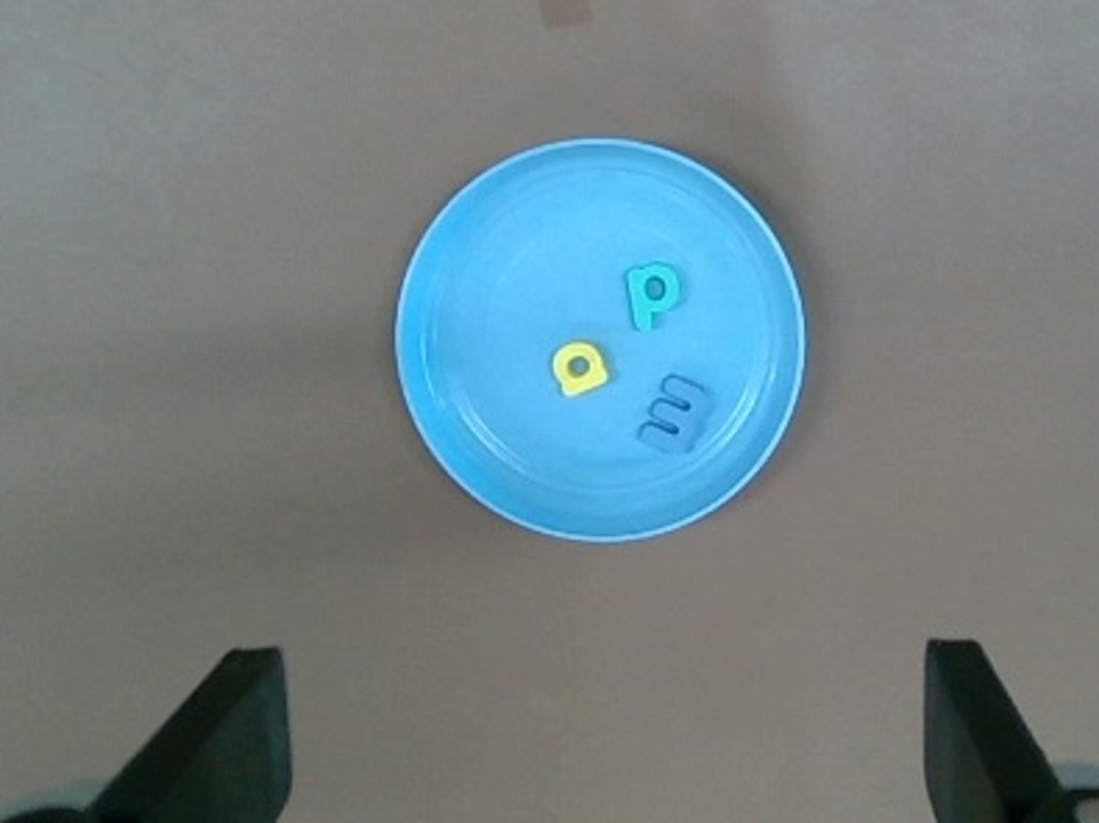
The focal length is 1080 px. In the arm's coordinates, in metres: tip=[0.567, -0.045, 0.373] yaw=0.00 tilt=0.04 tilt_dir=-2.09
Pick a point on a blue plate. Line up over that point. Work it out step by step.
Blue plate: pixel (599, 301)
Spot straight below the gripper: (675, 289)
Offset right in the image ≈ -0.038 m
Offset up in the image ≈ -0.006 m
Image right, in the arm's axes = (cos(yaw), sin(yaw)) = (cos(0.00), sin(0.00)) = (1.000, 0.000)
Image up, in the arm's axes = (-sin(yaw), cos(yaw)) = (0.000, 1.000)
Move = offset right × image right + offset up × image up = -0.038 × (1.000, 0.000) + (-0.006) × (0.000, 1.000) = (-0.038, -0.006) m
Target = tip + move = (0.567, -0.045) + (-0.038, -0.006) = (0.529, -0.051) m
Length of the move = √((-0.038)² + (-0.006)²) = 0.038 m
Already lined up (within 0.02 m)? 0.038 ≥ 0.02, so no
